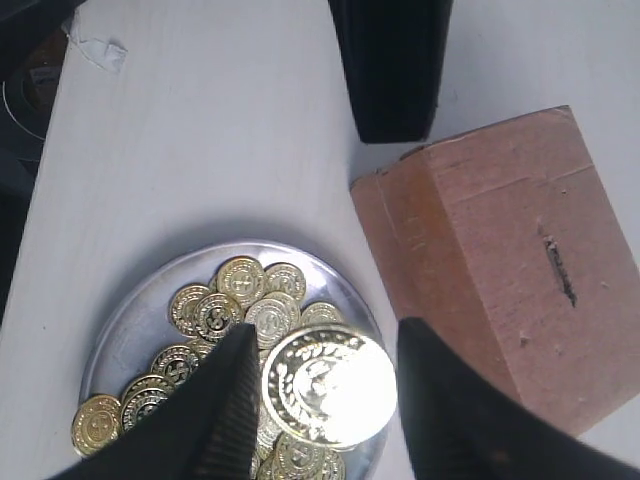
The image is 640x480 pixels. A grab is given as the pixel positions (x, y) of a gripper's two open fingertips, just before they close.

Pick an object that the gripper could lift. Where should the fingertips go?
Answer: [[210, 228], [219, 268]]

